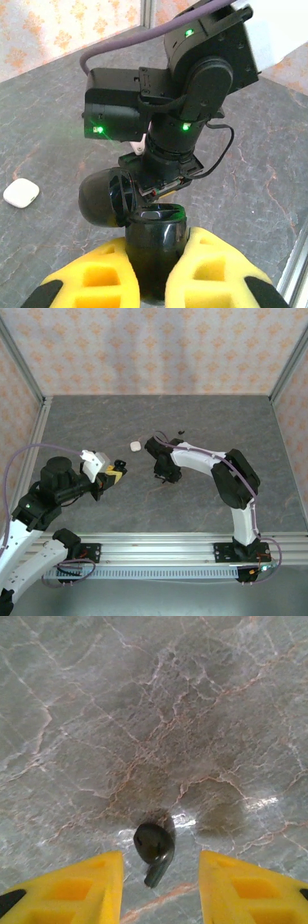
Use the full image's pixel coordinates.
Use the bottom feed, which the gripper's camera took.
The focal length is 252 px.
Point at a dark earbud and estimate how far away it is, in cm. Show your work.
Pixel: (153, 846)
Endpoints: (141, 856), (174, 850)
Apparent span = √((174 − 141)² + (856 − 850)²) = 34 px
Actual span ≈ 1.4 cm
Depth = focal length × actual span ÷ apparent span = 252 × 1.4 ÷ 34 = 10.4 cm
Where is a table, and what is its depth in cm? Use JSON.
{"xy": [145, 712], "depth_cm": 8.9}
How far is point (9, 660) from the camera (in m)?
0.088
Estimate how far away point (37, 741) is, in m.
0.097
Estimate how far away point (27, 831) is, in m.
0.112
